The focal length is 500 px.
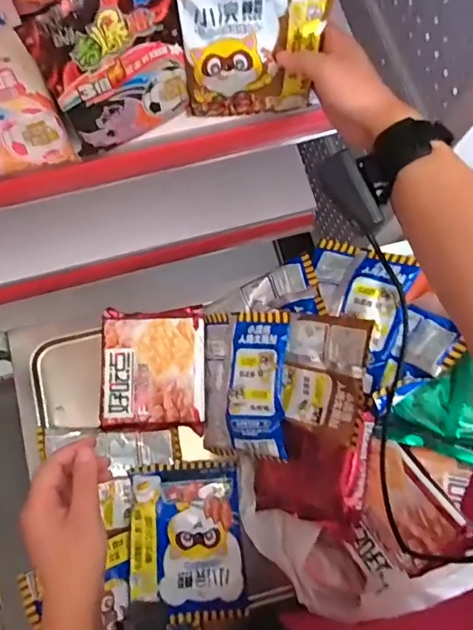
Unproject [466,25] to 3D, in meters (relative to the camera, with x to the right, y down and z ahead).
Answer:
(0.236, -0.297, 0.507)

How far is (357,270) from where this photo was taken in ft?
1.838

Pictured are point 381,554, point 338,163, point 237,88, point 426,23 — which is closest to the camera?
point 338,163

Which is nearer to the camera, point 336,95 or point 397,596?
point 336,95

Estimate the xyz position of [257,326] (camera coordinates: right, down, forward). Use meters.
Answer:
(0.023, 0.013, 0.550)

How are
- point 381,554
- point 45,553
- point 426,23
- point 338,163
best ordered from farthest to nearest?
1. point 426,23
2. point 381,554
3. point 338,163
4. point 45,553

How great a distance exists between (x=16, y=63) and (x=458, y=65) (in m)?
0.447

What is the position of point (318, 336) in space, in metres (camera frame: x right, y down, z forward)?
(0.085, 0.022, 0.522)

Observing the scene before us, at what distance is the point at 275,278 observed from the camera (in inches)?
23.31

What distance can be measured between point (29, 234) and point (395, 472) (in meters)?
0.787

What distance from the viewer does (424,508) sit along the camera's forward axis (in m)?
0.493

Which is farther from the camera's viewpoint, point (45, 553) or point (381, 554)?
point (381, 554)

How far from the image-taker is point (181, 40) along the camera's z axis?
415 millimetres

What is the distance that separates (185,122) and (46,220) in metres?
0.570

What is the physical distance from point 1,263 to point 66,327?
0.297 metres

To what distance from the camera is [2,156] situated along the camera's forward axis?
45.2 centimetres

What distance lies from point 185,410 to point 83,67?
36.3cm

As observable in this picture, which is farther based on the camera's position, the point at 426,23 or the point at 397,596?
the point at 426,23

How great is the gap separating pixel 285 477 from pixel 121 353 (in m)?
0.231

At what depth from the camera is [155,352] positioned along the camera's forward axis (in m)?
0.582

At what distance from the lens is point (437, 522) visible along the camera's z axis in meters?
0.484

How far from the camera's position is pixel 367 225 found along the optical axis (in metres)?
0.407

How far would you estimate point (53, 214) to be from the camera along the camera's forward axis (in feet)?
3.196
